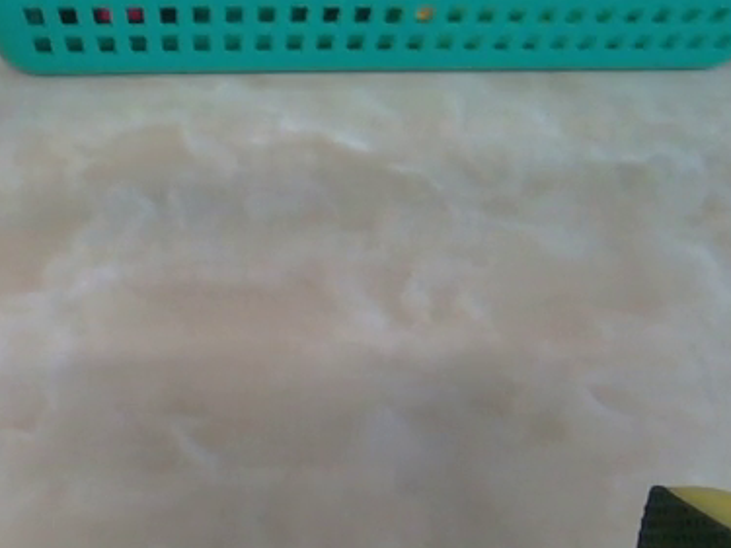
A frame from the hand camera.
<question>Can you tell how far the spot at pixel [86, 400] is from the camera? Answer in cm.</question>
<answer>The camera is 19.2 cm from the spot at pixel [86, 400].</answer>
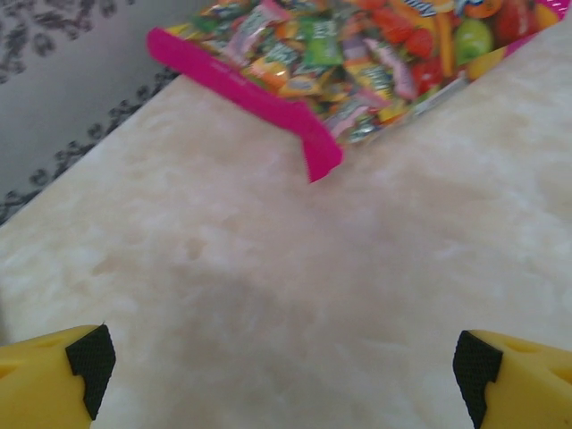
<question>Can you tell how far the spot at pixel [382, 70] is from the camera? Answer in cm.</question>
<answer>The camera is 21.4 cm from the spot at pixel [382, 70].</answer>
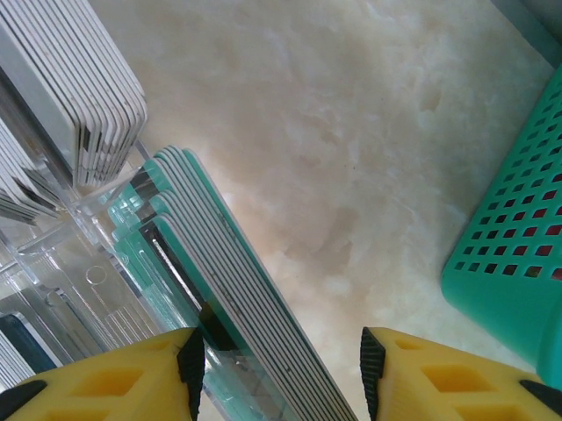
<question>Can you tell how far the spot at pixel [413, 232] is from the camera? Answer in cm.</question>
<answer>The camera is 21.6 cm from the spot at pixel [413, 232].</answer>
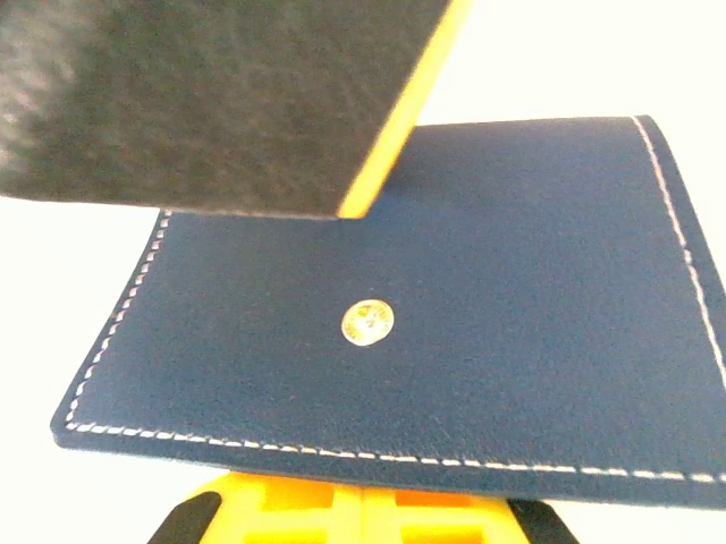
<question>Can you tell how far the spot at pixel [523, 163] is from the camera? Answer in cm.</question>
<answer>The camera is 8.5 cm from the spot at pixel [523, 163].</answer>
